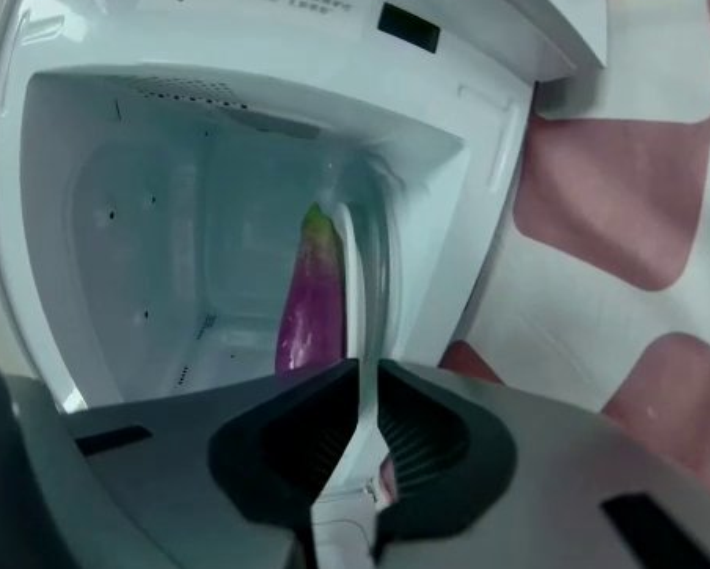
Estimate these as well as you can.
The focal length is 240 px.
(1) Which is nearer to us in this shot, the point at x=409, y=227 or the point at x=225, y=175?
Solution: point at x=409, y=227
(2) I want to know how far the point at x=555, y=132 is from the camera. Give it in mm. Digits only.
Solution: 76
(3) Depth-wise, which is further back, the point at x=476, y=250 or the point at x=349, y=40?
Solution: point at x=476, y=250
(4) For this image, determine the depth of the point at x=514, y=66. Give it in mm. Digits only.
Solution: 60
